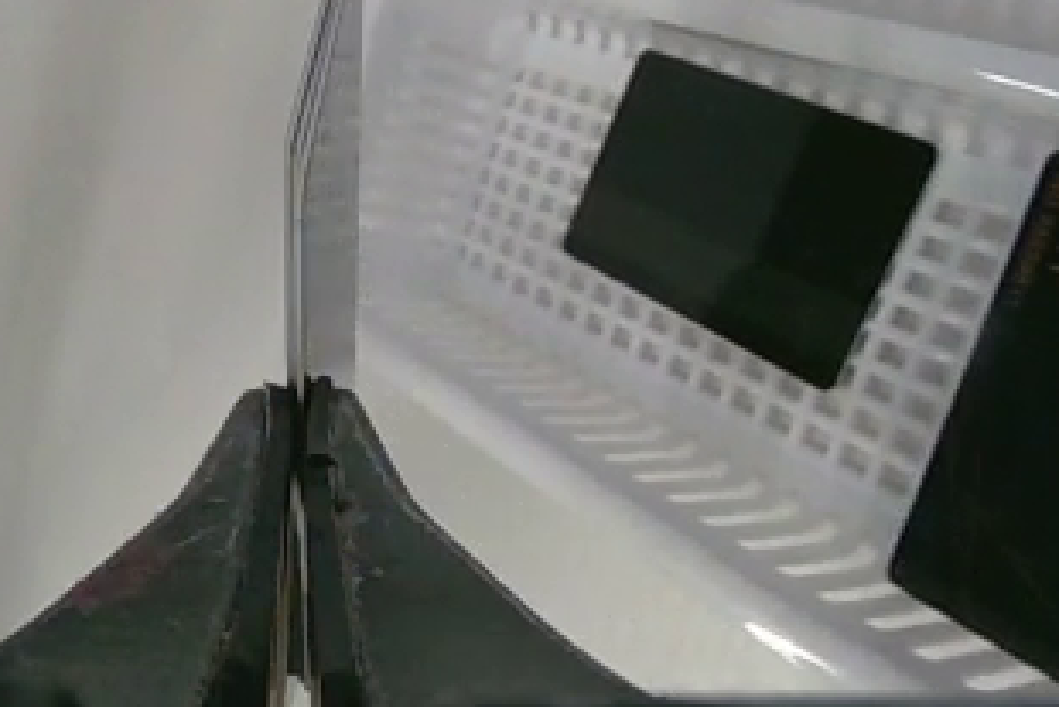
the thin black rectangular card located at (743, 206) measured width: 52 mm.
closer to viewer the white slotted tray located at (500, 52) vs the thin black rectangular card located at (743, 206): The thin black rectangular card.
